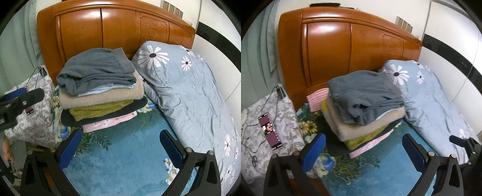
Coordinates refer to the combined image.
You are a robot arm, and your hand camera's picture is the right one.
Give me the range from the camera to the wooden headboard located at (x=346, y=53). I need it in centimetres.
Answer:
48.5 cm
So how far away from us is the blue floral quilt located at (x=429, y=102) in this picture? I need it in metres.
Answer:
0.685 m
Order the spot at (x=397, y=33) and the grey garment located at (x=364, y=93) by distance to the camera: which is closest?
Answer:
The grey garment located at (x=364, y=93)
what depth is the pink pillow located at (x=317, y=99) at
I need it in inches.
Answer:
21.1 in
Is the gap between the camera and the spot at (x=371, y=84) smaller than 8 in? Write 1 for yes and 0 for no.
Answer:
0
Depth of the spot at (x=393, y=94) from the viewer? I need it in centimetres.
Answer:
31.2 cm
